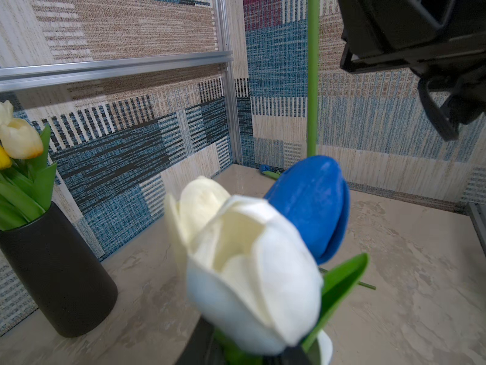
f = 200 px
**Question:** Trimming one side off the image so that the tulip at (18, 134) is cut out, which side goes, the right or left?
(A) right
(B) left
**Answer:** B

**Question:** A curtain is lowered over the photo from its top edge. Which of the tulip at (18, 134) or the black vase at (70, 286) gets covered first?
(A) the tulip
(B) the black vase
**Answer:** A

